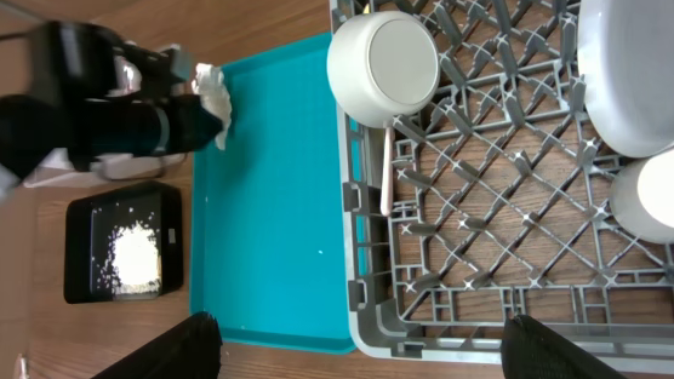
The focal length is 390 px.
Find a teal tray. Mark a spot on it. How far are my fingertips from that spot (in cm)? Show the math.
Where the fingertips would meet: pixel (359, 334), depth ≈ 9.5 cm
Teal tray: pixel (268, 239), depth ≈ 55.1 cm
Forward = object depth - fingertip depth = 55.1 - 9.5 = 45.6 cm
Right of the fingertips ≈ -12.8 cm
Down from the fingertips ≈ 3.4 cm
Straight-line distance = √(forward² + right² + down²) = √(45.6² + (-12.8)² + 3.4²) = 47.5 cm
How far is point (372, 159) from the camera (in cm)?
43.2
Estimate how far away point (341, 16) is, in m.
0.426
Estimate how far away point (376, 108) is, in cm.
37.7
